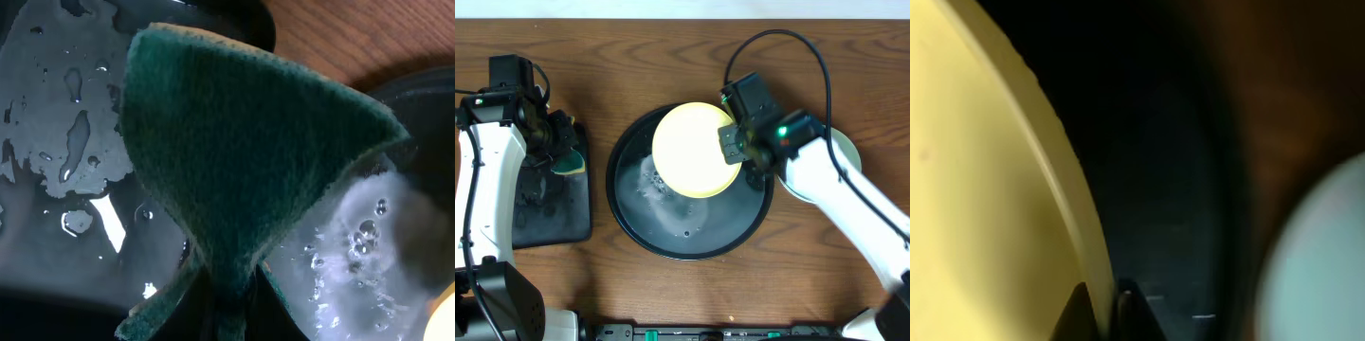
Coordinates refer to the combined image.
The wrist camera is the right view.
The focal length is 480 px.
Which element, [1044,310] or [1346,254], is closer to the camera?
[1044,310]

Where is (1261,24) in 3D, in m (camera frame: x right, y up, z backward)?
(0.068, 0.082, -0.270)

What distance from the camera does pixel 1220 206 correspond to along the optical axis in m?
0.258

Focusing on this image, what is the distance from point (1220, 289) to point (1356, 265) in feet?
0.246

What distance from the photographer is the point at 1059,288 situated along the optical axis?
114 millimetres

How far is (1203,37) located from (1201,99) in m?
0.037

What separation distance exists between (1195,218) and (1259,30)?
0.111 metres

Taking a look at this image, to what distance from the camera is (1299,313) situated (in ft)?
0.868

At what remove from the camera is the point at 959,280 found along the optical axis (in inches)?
4.93

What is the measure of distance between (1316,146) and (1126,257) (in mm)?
121

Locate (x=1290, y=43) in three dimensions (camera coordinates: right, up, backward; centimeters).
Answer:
(8.5, 7.1, -27.2)

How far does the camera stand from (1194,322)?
0.258 metres

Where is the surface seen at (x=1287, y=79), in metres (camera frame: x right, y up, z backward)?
(0.083, 0.051, -0.272)

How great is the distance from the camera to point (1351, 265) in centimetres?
26.9

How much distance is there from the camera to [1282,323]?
26.5cm

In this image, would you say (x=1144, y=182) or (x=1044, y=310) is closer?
(x=1044, y=310)

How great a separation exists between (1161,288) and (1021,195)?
0.161 meters

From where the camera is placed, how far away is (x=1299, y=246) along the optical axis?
262mm

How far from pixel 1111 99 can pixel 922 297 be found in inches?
5.99

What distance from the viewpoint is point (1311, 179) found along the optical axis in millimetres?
273

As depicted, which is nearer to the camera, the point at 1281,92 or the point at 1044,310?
the point at 1044,310
